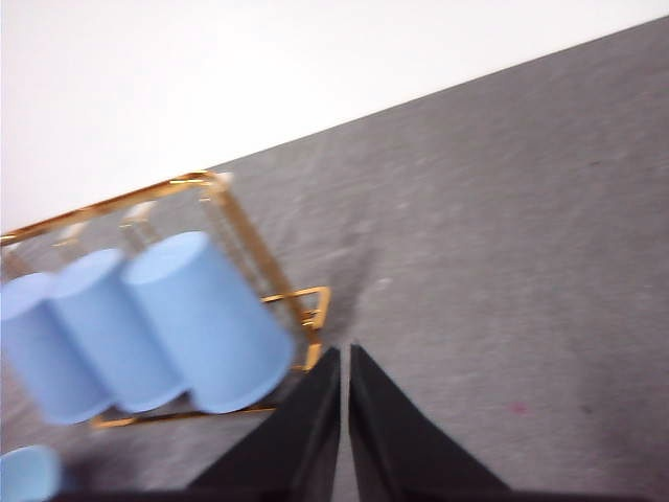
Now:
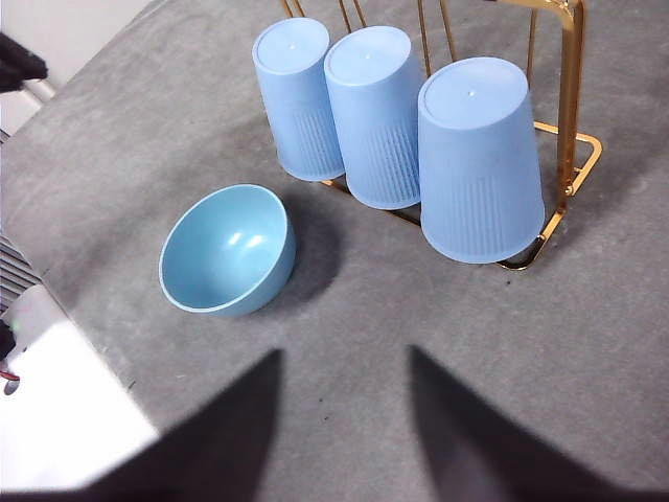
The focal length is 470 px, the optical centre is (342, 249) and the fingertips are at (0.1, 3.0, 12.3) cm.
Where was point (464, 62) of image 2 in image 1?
[161, 242]
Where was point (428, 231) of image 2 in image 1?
[204, 399]
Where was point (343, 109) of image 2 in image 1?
[77, 319]
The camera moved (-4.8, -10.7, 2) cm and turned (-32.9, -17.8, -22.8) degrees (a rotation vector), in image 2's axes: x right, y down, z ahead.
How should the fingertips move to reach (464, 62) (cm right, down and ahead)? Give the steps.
In image 1: (161, 242)
Lens distortion: small
Without the rotation = (161, 242) rotated by (32.9, 17.8, 22.8) degrees = (373, -105)
Disparity in y = -105 - 62 = -167 px
Pixels from centre = -105 - 249 = -354 px
Depth = (focal length × move down - pixels from centre × move ahead) / disparity = (470 × (-10.7) - (-354) × 2) / (-167) = (-5029 - (-708)) / (-167) = -4321 / (-167) = 25.9 cm
Right of the camera = (x - centre x) × depth / focal length = (464 - 342) × 25.9 / 470 = 6.7 cm
Down from the camera = (y - centre y) × depth / focal length = (62 - 249) × 25.9 / 470 = -10.3 cm
Offset = (right, down, depth) - fingertips = (6.7, -10.3, 25.9) - (0.1, 3.0, 12.3) = (6.6, -13.3, 13.6) cm
Would the fingertips close on that exact spot? no
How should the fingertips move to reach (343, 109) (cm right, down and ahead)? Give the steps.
In image 1: (77, 319)
Lens distortion: small
Without the rotation = (77, 319) rotated by (32.9, 17.8, 22.8) degrees = (272, -38)
Disparity in y = -38 - 109 = -147 px
Pixels from centre = -38 - 249 = -287 px
Depth = (focal length × move down - pixels from centre × move ahead) / disparity = (470 × (-10.7) - (-287) × 2) / (-147) = (-5029 - (-574)) / (-147) = -4455 / (-147) = 30.3 cm
Right of the camera = (x - centre x) × depth / focal length = (343 - 342) × 30.3 / 470 = 0.1 cm
Down from the camera = (y - centre y) × depth / focal length = (109 - 249) × 30.3 / 470 = -9.0 cm
Offset = (right, down, depth) - fingertips = (0.1, -9.0, 30.3) - (0.1, 3.0, 12.3) = (0.0, -12.0, 18.0) cm
Would the fingertips close on that exact spot? no
